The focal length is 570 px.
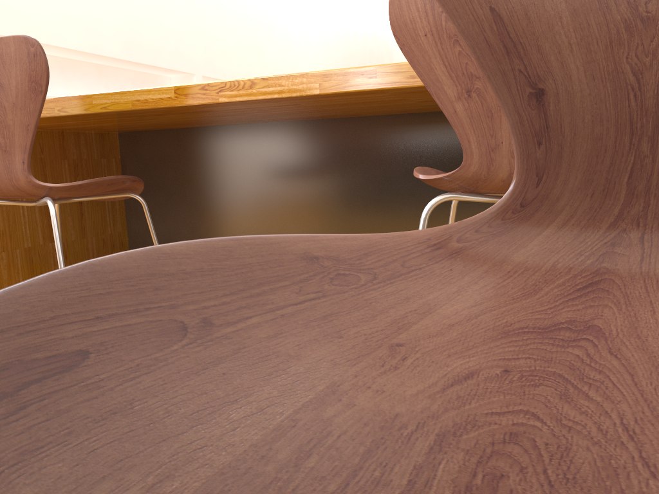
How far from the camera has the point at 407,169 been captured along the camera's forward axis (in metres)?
1.89

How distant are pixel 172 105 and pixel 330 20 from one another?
5697 millimetres

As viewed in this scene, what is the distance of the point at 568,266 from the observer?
235 mm

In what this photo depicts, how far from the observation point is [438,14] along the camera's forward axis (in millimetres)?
804

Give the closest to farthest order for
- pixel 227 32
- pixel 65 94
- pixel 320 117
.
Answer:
pixel 320 117, pixel 65 94, pixel 227 32

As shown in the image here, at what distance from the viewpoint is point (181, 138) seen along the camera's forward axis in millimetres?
2186

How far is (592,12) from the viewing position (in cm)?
24

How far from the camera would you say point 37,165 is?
1934mm

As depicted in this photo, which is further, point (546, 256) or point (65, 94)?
point (65, 94)

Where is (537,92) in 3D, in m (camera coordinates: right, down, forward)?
(0.09, -0.07, 0.25)

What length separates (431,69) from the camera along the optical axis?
0.83 m

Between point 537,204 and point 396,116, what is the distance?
5.50ft

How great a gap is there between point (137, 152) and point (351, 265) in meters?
2.21

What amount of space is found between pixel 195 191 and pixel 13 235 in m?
0.64

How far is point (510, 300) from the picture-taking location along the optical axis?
218 mm

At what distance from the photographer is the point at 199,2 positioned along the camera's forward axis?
4.15 m

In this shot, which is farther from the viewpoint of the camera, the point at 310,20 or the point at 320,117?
the point at 310,20

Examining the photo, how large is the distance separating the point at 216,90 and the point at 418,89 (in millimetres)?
453

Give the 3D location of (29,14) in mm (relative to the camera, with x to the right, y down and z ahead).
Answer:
(-1482, -1149, 2818)

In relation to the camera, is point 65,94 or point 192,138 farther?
point 65,94

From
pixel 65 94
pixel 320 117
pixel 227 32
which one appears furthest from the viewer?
pixel 227 32

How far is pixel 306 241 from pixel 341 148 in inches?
69.0

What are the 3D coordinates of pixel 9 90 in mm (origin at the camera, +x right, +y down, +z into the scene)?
(-655, -321, 1169)
